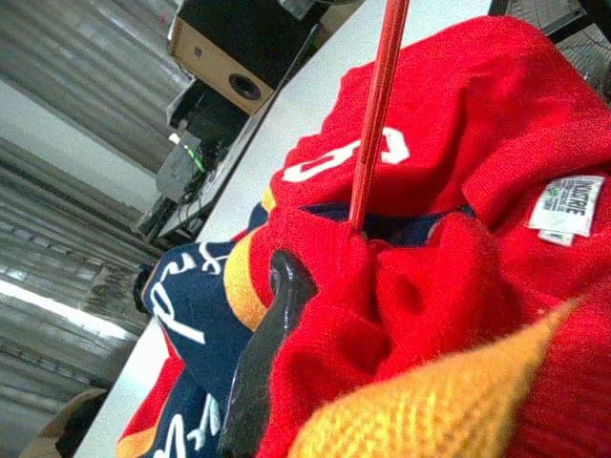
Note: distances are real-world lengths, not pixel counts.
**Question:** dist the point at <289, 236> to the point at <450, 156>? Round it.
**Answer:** ~9 centimetres

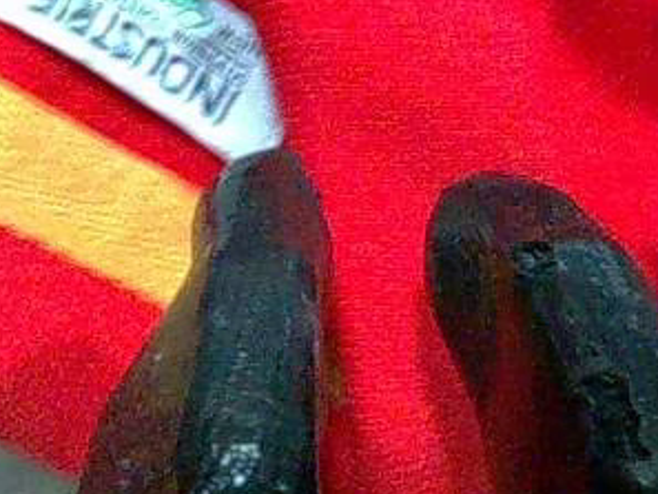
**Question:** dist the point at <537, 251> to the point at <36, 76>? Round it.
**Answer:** ~8 centimetres

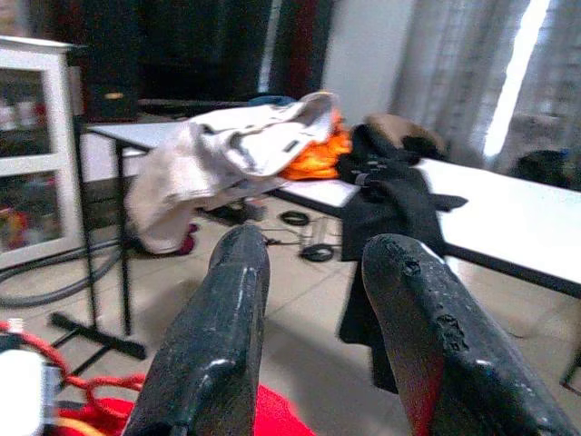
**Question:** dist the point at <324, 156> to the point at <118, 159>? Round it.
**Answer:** ~61 centimetres

